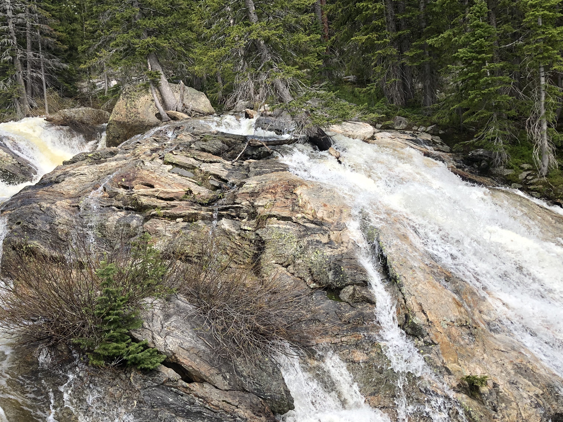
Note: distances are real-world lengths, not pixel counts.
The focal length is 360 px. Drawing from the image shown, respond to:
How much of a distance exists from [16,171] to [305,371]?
12.7 metres

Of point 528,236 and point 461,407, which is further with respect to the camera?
point 528,236

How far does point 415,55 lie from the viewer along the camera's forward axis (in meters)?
18.5

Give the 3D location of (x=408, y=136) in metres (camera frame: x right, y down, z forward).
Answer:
(5.21, -3.10, 15.50)

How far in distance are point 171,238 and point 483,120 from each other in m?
13.4

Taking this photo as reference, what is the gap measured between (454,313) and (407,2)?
57.4 feet

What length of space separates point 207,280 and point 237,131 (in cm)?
1052

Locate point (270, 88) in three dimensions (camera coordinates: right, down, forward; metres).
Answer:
(-0.43, -4.57, 13.50)

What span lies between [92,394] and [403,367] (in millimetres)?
4421

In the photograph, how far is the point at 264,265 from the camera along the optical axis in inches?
288

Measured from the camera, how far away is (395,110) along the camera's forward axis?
18149 mm

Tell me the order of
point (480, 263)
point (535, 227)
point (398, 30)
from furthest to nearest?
point (398, 30) → point (535, 227) → point (480, 263)

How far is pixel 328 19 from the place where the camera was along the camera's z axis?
25167mm

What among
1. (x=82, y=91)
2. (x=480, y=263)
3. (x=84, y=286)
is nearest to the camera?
(x=84, y=286)

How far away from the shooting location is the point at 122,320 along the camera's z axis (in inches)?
179

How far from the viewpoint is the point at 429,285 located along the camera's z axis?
690 centimetres

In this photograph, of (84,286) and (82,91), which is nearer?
(84,286)

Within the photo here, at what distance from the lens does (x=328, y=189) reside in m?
9.52

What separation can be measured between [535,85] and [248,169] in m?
10.1

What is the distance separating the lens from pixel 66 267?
5016mm

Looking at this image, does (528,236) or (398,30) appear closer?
(528,236)

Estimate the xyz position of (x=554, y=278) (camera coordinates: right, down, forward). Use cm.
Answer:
(573, 143, 811)

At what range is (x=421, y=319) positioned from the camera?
628 cm
